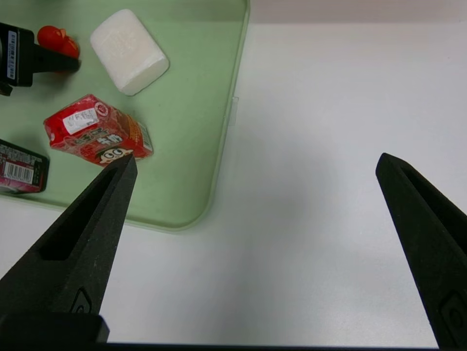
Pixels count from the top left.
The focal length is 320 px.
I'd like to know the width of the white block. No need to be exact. Close to 57 millimeters.
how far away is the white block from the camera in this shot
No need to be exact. 324 millimeters from the camera.
